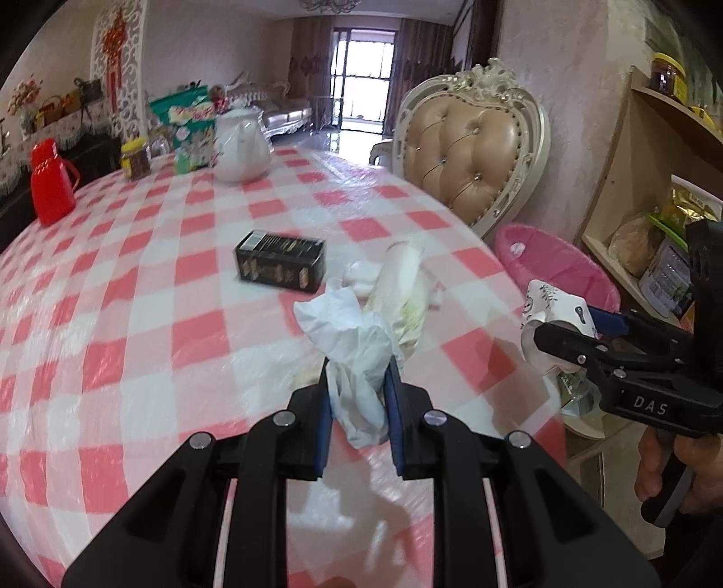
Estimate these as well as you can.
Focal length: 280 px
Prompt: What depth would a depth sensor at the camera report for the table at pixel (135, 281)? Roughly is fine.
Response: 10 inches

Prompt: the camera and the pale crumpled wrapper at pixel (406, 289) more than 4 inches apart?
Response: yes

